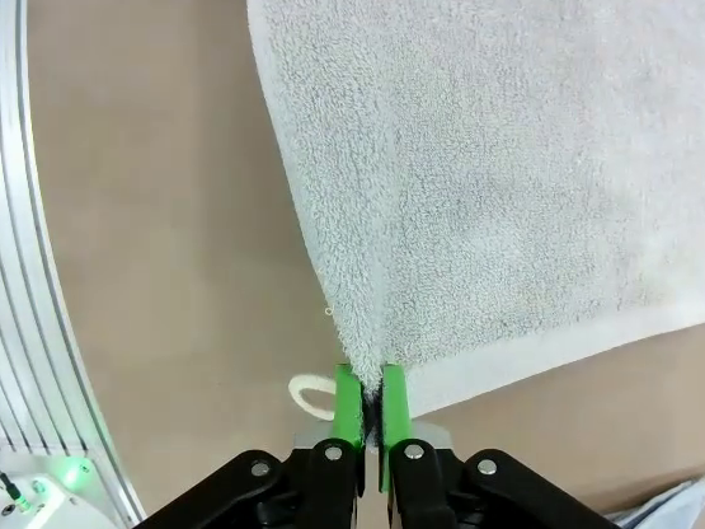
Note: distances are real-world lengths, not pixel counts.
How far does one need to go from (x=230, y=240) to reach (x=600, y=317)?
7.50 inches

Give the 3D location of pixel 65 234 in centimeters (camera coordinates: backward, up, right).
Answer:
(-21.4, 1.7, -15.4)

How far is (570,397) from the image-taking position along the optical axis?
0.805 ft

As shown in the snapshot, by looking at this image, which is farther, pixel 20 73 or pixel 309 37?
pixel 20 73

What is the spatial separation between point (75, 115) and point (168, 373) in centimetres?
14.7

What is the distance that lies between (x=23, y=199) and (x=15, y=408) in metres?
0.24

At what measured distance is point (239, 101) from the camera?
20.1 cm

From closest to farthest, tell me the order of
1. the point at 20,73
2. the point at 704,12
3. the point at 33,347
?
the point at 704,12
the point at 20,73
the point at 33,347

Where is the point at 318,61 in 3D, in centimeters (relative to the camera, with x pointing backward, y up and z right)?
(-17.0, 8.0, -1.4)

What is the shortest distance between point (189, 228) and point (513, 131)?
0.16 m

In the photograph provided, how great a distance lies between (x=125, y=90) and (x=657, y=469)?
1.381 feet

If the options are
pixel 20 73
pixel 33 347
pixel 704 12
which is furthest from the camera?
pixel 33 347

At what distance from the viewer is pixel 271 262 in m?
0.22

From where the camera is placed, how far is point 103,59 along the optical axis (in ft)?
0.63

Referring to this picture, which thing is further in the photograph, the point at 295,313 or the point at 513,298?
the point at 295,313

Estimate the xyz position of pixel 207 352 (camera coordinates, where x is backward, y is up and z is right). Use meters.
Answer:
(-0.232, -0.046, -0.076)

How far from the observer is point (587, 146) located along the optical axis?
191 mm

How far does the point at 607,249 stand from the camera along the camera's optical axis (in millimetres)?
202

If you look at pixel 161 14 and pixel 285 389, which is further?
pixel 285 389

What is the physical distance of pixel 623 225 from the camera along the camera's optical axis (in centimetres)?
20.0

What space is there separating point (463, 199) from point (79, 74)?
19.9 cm

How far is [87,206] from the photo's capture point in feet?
0.69

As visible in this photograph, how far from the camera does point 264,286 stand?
224 mm
